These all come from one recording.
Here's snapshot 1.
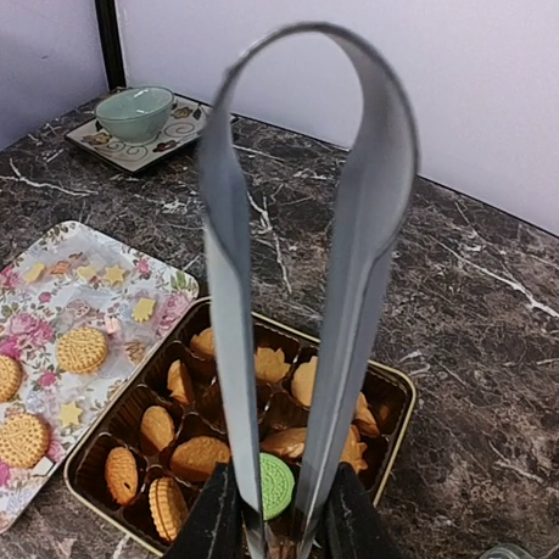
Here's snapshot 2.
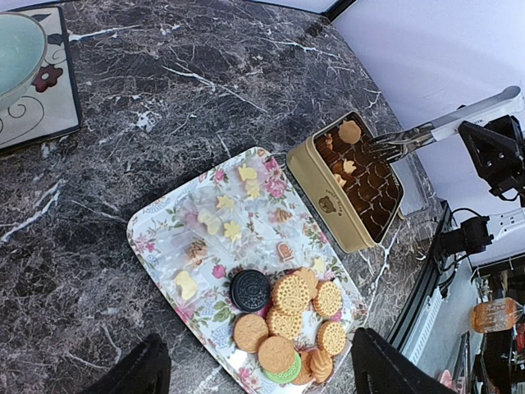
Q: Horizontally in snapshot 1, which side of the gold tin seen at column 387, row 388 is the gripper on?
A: Left
